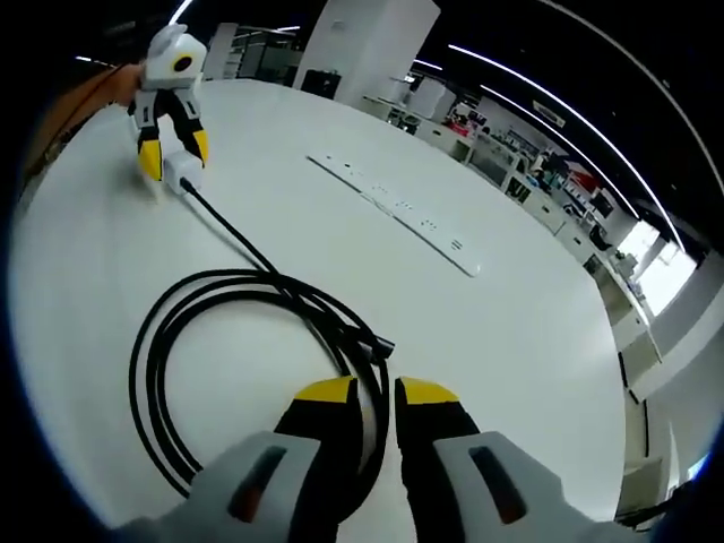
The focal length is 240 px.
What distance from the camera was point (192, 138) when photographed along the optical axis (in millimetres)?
177

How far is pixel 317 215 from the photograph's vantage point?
231 millimetres

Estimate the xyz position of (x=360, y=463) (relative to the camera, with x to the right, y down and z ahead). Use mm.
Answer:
(-8, 101, 99)

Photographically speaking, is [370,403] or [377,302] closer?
[370,403]

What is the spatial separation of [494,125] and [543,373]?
276.47 inches

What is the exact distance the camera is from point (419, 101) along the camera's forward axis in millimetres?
1847

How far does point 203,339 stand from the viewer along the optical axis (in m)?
0.112

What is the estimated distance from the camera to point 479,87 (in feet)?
14.477

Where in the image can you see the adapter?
(181, 172)

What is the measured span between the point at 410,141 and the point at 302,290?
69.8 cm

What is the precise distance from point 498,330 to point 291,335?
0.189 m

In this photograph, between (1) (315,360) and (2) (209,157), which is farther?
(2) (209,157)

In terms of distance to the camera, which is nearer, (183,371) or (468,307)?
(183,371)

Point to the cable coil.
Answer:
(216,296)

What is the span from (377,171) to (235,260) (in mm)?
285

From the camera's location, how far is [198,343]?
0.357 ft

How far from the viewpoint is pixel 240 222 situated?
186 millimetres

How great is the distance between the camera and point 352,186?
0.990 ft

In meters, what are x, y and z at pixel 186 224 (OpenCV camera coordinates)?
(-0.168, -0.045, 0.159)
